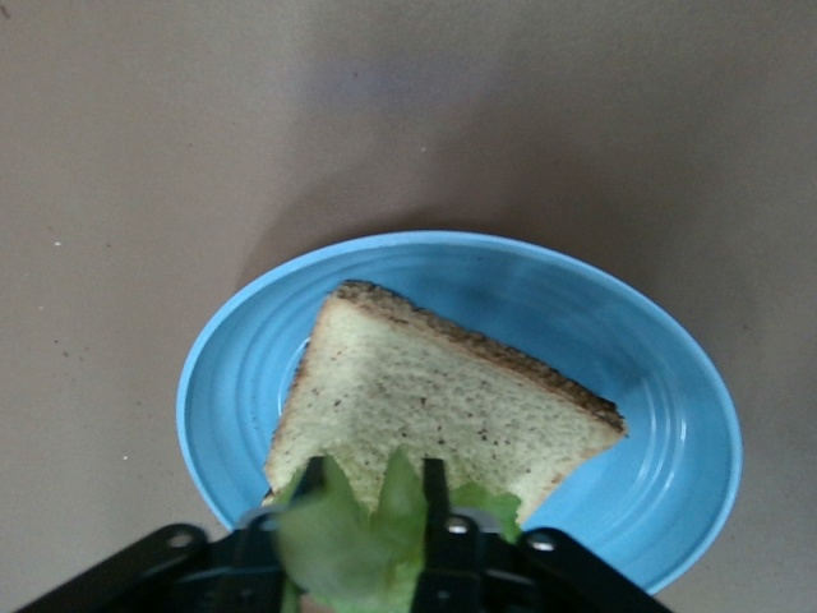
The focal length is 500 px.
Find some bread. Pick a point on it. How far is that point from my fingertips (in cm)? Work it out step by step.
Where the fingertips would meet: pixel (379, 488), depth ≈ 16.4 cm
Bread: pixel (389, 376), depth ≈ 16.6 cm
Forward = object depth − fingertip depth = 16.6 − 16.4 = 0.2 cm
Right of the fingertips ≈ 0.4 cm
Down from the fingertips ≈ -3.7 cm
Straight-line distance = √(forward² + right² + down²) = √(0.2² + 0.4² + (-3.7)²) = 3.7 cm
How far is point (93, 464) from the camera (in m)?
0.248
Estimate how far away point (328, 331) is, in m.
0.161
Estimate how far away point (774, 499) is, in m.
0.195
